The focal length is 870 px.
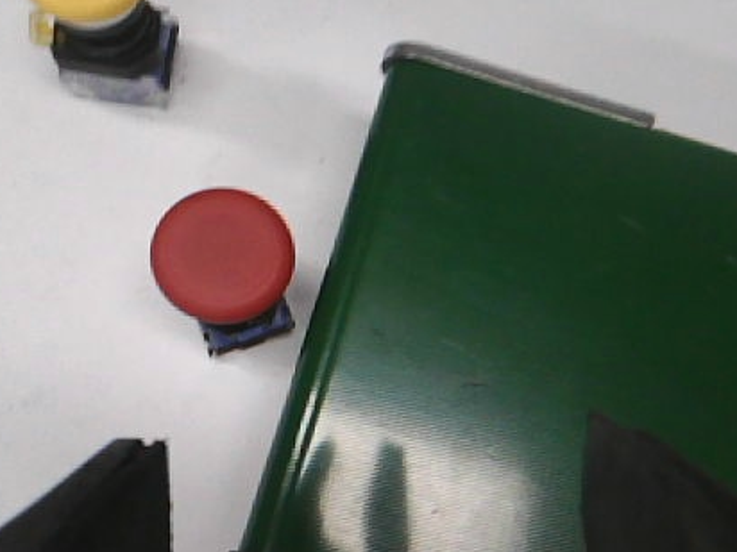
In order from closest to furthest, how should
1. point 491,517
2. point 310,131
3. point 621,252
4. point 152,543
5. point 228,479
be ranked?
point 152,543 → point 491,517 → point 621,252 → point 228,479 → point 310,131

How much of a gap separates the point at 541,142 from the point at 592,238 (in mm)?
32

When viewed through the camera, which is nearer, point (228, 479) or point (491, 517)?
point (491, 517)

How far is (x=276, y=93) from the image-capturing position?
0.328 m

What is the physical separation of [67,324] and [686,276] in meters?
0.202

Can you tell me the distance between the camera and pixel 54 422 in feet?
0.967

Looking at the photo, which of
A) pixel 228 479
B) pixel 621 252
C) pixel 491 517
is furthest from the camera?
pixel 228 479

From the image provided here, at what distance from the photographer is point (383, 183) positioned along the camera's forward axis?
25.1cm

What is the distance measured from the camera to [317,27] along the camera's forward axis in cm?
33.5

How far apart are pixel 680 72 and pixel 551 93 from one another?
10.9 centimetres

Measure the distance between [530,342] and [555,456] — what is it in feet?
0.104

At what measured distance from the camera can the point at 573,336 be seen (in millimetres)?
246

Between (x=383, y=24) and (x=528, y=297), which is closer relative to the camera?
(x=528, y=297)

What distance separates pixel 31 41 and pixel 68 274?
90 millimetres

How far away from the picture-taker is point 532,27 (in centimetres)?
34.2

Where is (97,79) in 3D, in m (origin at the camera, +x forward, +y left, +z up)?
(0.303, 0.093, 0.067)

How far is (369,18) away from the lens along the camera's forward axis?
0.338 meters

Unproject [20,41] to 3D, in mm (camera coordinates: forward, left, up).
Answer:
(326, 127, 86)

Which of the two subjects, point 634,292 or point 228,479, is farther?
point 228,479

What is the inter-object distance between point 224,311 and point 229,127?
11.1 cm

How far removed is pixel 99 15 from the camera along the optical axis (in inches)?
9.96

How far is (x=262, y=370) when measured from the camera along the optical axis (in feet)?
0.995

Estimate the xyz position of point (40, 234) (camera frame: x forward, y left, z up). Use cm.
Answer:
(30.9, 11.5, 1.4)
